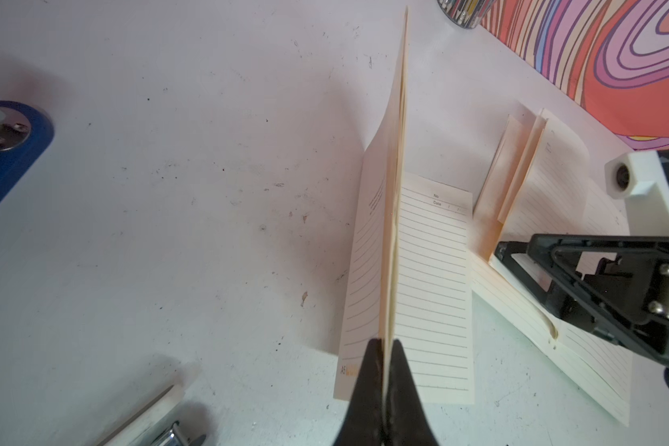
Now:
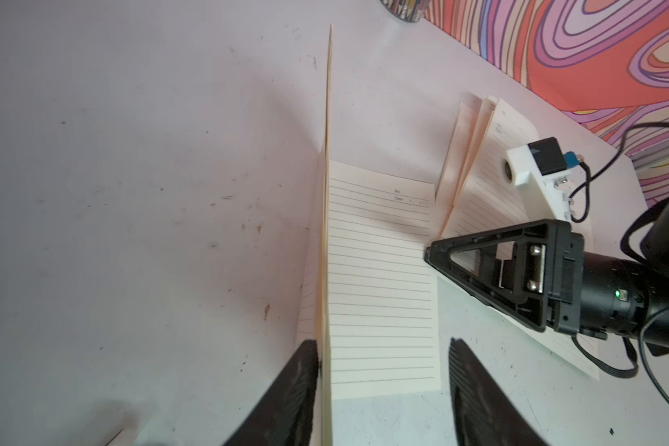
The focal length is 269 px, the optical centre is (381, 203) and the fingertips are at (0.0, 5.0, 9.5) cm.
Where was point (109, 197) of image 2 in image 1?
[179, 172]
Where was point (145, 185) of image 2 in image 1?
[208, 165]
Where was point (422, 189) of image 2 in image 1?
[461, 197]
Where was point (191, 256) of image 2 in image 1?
[242, 236]
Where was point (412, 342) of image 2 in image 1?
[449, 350]
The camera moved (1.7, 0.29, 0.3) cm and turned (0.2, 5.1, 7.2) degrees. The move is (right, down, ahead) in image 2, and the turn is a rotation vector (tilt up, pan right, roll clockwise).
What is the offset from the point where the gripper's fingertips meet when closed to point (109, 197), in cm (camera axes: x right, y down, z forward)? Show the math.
In image 1: (179, 172)
Lens distortion: small
With the camera's turn undone = (179, 172) rotated by (-0.2, -5.1, -7.2) degrees = (136, 200)
Shift in x = 136 - 109 = 27 px
Pixels from centre = 136 - 381 = -245 px
Depth = (focal length * move right - pixels from centre * move ahead) / shift = (269 * 1.7 - (-245) * 0.3) / 27 = (457.3 - (-73.5)) / 27 = 530.8 / 27 = 19.7 cm
Right of the camera = (x - centre x) * depth / focal length = (109 - 381) * 19.7 / 269 = -19.9 cm
Down from the camera = (y - centre y) * depth / focal length = (197 - 203) * 19.7 / 269 = -0.4 cm
From the fingertips = (right, down, depth) - fingertips = (-19.9, -0.4, 19.7) - (0.0, 5.0, 9.5) = (-19.9, -5.4, 10.2) cm
Would the fingertips close on that exact spot? no
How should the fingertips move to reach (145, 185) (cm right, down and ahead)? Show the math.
In image 1: (208, 165)
Lens distortion: small, but non-square pixels can throw off triangulation
Depth by eye ≈ 20.0 cm
Right of the camera = (x - centre x) * depth / focal length = (145 - 381) * 20.0 / 269 = -17.5 cm
Down from the camera = (y - centre y) * depth / focal length = (185 - 203) * 20.0 / 269 = -1.3 cm
From the fingertips = (right, down, depth) - fingertips = (-17.5, -1.3, 20.0) - (0.0, 5.0, 9.5) = (-17.5, -6.3, 10.5) cm
Would the fingertips close on that exact spot? no
